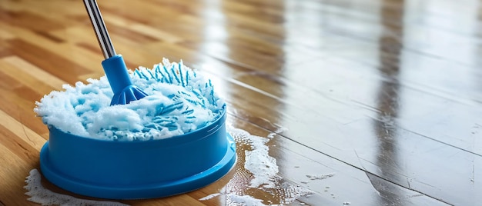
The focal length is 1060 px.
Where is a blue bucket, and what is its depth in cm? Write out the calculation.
Location: (138, 164)
Edge pixels: (41, 168), (234, 157)
Span in the image = sqrt((234 - 41)^2 + (168 - 157)^2) = 193 px
True span: about 31.6 cm
Depth = focal length * true span / span in the image = 1060 * 31.6 / 193 = 173.6 cm
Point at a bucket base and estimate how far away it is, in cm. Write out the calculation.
Location: (143, 188)
Edge pixels: (49, 181), (232, 167)
Span in the image = sqrt((232 - 49)^2 + (181 - 167)^2) = 184 px
True span: about 30.3 cm
Depth = focal length * true span / span in the image = 1060 * 30.3 / 184 = 174.6 cm
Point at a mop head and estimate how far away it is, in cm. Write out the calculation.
Location: (135, 117)
Edge pixels: (38, 114), (219, 98)
Span in the image = sqrt((219 - 38)^2 + (114 - 98)^2) = 182 px
True span: about 30.1 cm
Depth = focal length * true span / span in the image = 1060 * 30.1 / 182 = 175.3 cm
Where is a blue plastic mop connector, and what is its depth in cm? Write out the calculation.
Location: (121, 81)
Edge pixels: (109, 58), (130, 101)
Span in the image = sqrt((130 - 109)^2 + (101 - 58)^2) = 48 px
True span: about 8.1 cm
Depth = focal length * true span / span in the image = 1060 * 8.1 / 48 = 178.9 cm
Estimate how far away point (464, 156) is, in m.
1.904
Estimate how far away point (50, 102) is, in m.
1.786
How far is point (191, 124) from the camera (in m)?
1.747
